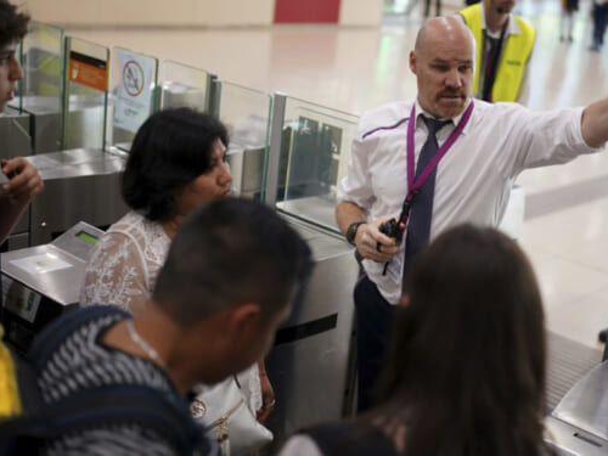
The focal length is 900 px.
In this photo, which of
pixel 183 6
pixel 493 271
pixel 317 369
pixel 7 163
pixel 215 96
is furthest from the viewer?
pixel 183 6

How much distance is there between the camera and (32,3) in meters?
11.5

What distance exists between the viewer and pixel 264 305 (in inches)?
49.3

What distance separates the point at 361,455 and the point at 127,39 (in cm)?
1134

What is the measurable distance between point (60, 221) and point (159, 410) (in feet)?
9.51

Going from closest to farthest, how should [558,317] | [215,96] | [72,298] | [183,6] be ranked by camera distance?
[72,298] → [215,96] → [558,317] → [183,6]

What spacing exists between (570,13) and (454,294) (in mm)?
17385

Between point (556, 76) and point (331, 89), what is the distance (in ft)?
15.1

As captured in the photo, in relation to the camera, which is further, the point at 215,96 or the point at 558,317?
the point at 558,317

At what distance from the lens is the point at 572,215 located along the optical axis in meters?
6.68

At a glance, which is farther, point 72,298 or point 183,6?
point 183,6

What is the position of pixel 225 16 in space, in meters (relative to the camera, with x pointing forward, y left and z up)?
(13.94, 1.21, 3.27)

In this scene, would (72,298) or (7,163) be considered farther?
(72,298)

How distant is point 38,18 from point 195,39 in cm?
214

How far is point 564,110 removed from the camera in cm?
240

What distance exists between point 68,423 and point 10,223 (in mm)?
1283

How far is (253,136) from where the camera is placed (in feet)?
13.6

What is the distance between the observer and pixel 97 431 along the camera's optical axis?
110cm

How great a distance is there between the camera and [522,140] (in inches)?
97.6

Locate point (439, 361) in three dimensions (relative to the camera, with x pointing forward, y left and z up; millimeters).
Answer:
(1197, -182, -180)

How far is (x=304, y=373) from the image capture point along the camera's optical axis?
10.9ft

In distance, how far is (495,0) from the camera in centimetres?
480

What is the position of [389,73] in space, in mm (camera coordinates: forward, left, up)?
(11982, -1149, 2070)
